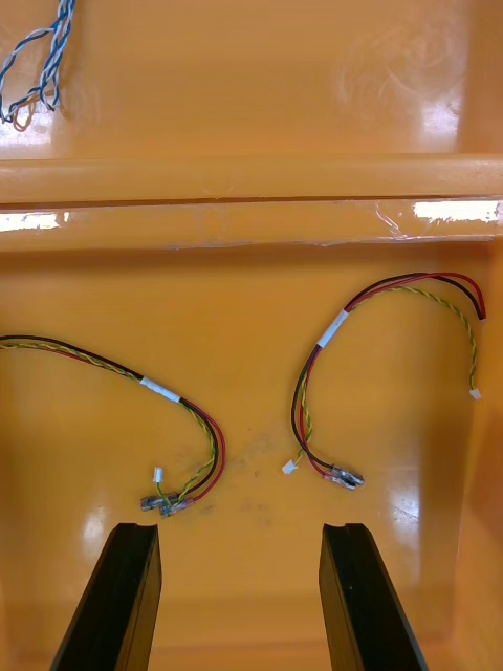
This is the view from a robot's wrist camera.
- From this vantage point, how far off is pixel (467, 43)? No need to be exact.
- approx. 8 in
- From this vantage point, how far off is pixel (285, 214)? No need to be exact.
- approx. 6 in
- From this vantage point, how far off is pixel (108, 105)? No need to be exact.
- approx. 8 in
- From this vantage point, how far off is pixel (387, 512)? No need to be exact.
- approx. 10 in
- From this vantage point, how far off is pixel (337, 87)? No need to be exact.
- approx. 8 in
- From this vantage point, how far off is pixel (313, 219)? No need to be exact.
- approx. 6 in
